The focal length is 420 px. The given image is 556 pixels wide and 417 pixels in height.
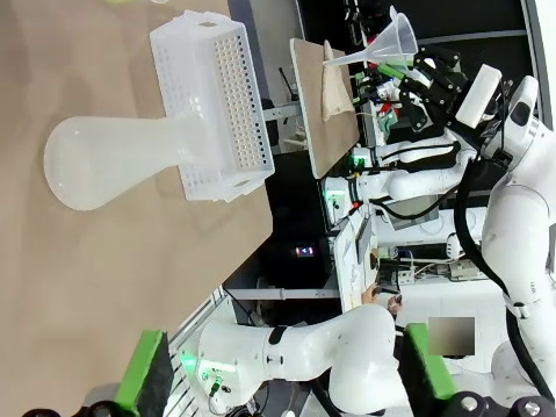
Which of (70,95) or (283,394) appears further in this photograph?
(283,394)

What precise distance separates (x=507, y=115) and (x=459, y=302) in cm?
417.1

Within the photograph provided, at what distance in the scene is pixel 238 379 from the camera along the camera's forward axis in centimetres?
80.9

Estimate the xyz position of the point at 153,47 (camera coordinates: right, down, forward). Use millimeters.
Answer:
(-186, -241, 579)

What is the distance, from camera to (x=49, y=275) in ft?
1.253

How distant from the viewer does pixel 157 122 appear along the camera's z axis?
57.4 centimetres

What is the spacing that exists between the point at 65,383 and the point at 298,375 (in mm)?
501

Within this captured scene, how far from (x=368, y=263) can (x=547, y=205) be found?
6.602ft

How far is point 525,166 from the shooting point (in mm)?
478

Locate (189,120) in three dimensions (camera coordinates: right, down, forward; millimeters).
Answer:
(-140, -140, 649)

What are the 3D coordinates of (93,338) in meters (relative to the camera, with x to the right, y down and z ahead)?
(-0.209, 0.145, 0.428)

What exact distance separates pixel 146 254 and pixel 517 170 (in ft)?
1.650

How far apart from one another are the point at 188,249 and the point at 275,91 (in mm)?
3113

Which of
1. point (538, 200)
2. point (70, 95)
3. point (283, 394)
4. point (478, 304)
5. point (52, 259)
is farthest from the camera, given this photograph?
point (478, 304)

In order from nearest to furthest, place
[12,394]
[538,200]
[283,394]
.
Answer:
[12,394] < [538,200] < [283,394]

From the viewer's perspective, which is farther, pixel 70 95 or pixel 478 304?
pixel 478 304

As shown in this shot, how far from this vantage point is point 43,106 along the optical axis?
1.283ft

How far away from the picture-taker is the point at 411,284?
15.464 ft

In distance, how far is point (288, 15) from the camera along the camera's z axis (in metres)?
4.097

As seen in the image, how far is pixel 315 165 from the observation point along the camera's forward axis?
1749mm

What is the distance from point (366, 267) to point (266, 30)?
230.0cm

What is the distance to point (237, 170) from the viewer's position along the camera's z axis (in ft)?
2.639

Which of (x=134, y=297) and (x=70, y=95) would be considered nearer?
(x=70, y=95)
